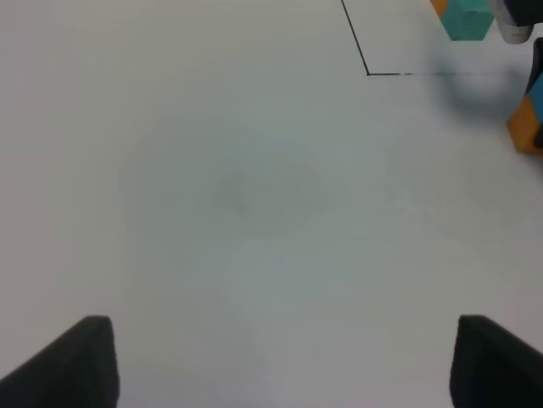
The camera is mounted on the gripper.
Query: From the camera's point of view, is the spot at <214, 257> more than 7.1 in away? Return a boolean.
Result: True
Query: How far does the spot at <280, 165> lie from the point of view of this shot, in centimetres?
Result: Estimated at 44.8 cm.
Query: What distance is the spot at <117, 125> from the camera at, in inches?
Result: Looks like 17.8 in.
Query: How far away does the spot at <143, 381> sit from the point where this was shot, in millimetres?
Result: I'd say 335 mm.
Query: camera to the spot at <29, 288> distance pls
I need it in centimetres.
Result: Maybe 36.1 cm.
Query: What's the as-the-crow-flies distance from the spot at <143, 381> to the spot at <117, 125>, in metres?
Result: I'd say 0.224 m.
